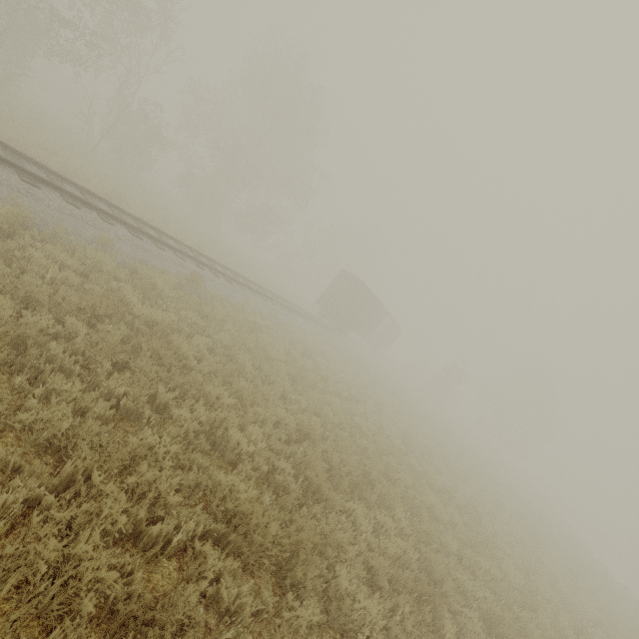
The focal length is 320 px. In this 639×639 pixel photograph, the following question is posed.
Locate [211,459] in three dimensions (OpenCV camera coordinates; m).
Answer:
(-1.83, 2.37, 5.41)

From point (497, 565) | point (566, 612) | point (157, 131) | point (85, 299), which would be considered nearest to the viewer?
point (85, 299)

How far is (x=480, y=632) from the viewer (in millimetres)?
6242

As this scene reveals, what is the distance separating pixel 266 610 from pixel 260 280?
75.3 ft

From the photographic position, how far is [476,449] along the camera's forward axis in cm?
3083

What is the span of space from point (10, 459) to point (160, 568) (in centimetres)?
191

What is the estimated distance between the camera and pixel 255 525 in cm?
421

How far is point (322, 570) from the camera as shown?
187 inches

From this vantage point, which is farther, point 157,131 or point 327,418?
point 157,131

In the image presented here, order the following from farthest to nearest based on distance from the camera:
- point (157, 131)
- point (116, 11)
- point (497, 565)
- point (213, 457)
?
point (157, 131), point (116, 11), point (497, 565), point (213, 457)

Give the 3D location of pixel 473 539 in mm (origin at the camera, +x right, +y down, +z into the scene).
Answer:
(4345, 6202, 9000)

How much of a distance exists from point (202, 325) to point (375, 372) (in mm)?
21539

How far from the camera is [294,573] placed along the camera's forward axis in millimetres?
4133

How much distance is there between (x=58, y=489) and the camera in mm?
3371

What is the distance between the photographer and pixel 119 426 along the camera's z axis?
466cm

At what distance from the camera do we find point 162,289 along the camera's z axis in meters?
9.06

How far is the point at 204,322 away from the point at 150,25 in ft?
71.5

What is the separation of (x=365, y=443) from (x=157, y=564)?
24.1ft

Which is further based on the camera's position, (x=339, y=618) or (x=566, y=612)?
(x=566, y=612)

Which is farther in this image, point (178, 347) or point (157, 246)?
point (157, 246)
